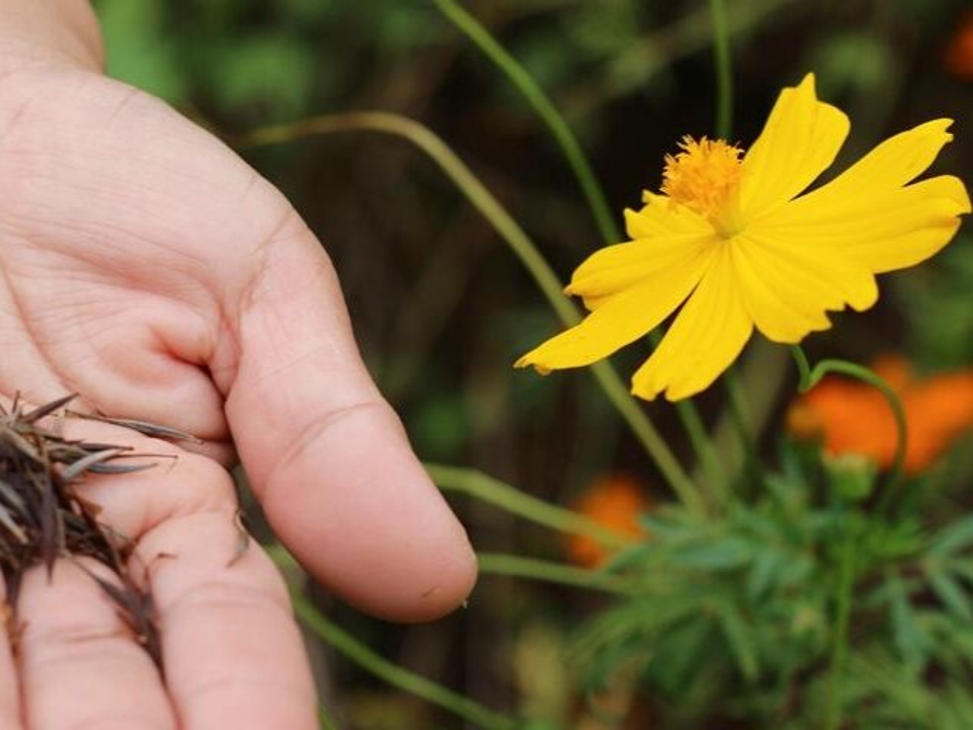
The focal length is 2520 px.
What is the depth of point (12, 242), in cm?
36.0
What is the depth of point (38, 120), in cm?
37.0
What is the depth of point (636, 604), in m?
0.365
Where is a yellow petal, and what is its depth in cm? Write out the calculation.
Position in the image: (621, 318)
Edges: (516, 367), (715, 257)
Span in the image = √((715 - 516)² + (367 - 257)²) = 227 px
Real span ≈ 2.8 cm
Distance = focal length × real span / span in the image = 2520 × 2.8 / 227 = 31.1 cm
